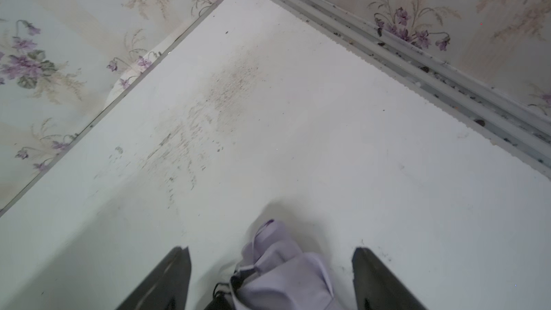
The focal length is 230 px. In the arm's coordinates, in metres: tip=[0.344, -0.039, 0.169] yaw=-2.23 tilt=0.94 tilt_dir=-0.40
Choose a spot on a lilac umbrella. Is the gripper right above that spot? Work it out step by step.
Lilac umbrella: at (285, 283)
Spot straight below the gripper: (314, 251)
Gap right in the image ≈ -0.021 m
Gap up in the image ≈ -0.022 m
Image right, in the arm's axes = (cos(yaw), sin(yaw)) = (cos(-2.23), sin(-2.23)) = (-0.612, -0.790)
Image up, in the arm's axes = (-sin(yaw), cos(yaw)) = (0.790, -0.612)
Move = gap right × image right + gap up × image up = -0.021 × (-0.612, -0.790) + (-0.022) × (0.790, -0.612) = (-0.005, 0.030) m
Goal = tip + move = (0.344, -0.039) + (-0.005, 0.030) = (0.339, -0.009) m
Distance to move = √((-0.005)² + 0.030²) = 0.030 m
Lined up (within 0.02 m)? 0.030 ≥ 0.02, so no
